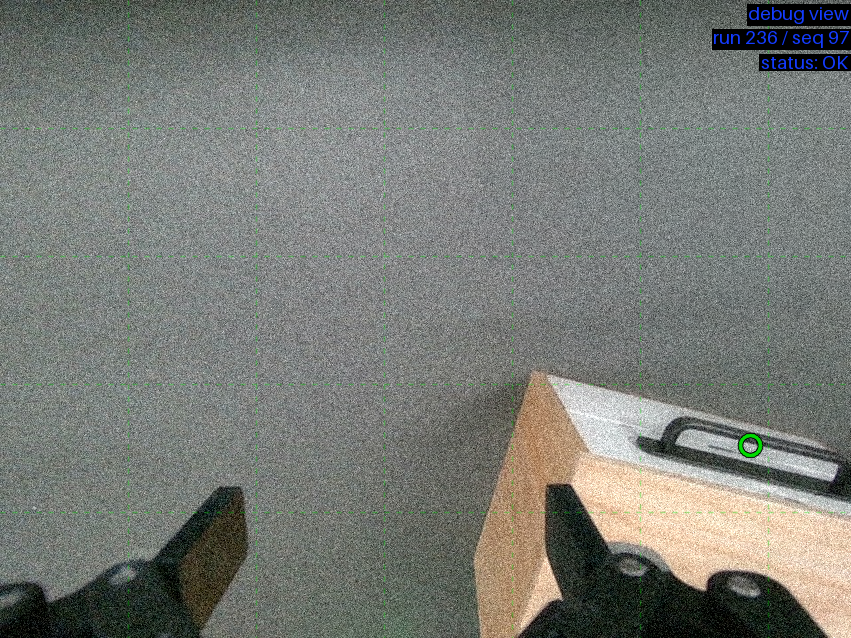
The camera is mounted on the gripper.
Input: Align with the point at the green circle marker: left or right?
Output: For the point at the green circle marker, it's right.
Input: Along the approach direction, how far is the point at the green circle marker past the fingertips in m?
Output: 0.274 m along the approach axis.
